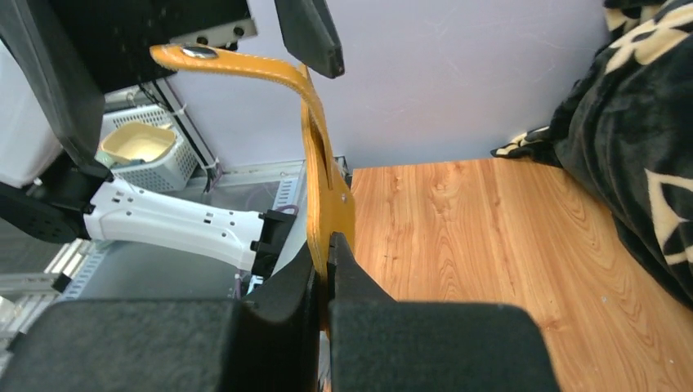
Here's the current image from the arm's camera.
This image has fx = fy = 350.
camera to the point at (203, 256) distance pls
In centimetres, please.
63.4 cm

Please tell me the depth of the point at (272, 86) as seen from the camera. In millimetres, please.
643 mm

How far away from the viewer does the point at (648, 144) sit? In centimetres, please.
39.8 cm

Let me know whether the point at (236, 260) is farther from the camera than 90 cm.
No

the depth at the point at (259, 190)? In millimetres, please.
729 mm

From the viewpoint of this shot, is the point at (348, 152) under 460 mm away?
No

